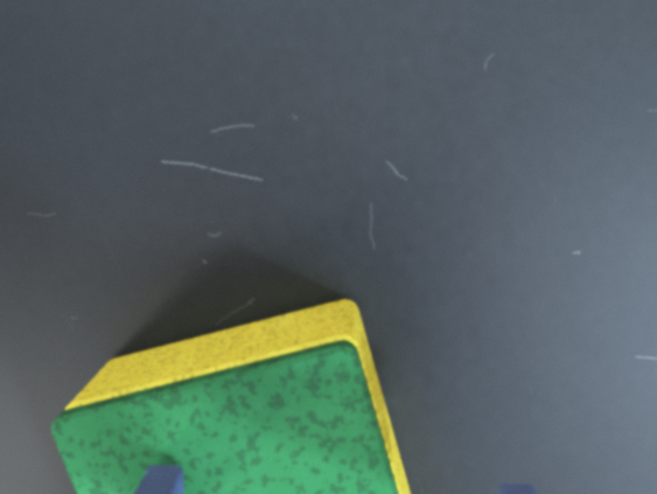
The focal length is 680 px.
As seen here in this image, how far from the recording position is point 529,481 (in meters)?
0.199

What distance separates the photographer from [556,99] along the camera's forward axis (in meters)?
0.175

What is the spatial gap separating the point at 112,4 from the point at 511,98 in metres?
0.105

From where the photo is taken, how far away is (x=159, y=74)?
178 millimetres

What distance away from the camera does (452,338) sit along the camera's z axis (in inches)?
7.51

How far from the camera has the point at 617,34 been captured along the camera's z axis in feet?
0.562

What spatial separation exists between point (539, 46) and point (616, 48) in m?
0.019

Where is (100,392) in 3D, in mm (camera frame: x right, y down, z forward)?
(-56, 36, 168)

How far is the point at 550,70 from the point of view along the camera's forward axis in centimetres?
17.4

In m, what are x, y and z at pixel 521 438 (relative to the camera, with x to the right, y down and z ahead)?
(0.056, 0.056, 0.197)

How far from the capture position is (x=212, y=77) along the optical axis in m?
0.178

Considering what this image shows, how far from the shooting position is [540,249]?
18.4 cm

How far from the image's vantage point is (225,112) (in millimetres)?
180

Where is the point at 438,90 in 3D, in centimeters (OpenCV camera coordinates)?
(2.8, -4.0, 17.6)
